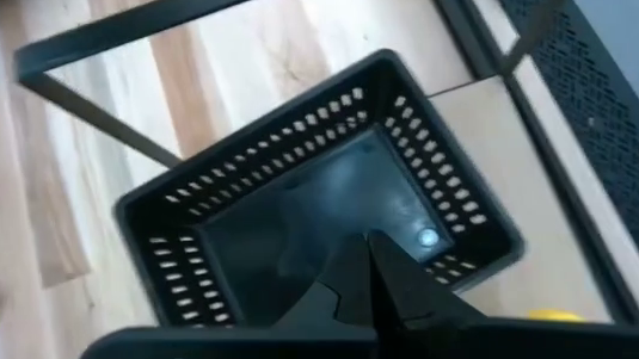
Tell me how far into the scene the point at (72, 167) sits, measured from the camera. 314 mm
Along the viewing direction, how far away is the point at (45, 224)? 306 mm
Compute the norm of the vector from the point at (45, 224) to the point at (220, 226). 166 mm
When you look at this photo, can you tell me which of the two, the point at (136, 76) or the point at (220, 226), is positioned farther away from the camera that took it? the point at (136, 76)
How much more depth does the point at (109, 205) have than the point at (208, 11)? 187 mm
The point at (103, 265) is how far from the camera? 292 mm
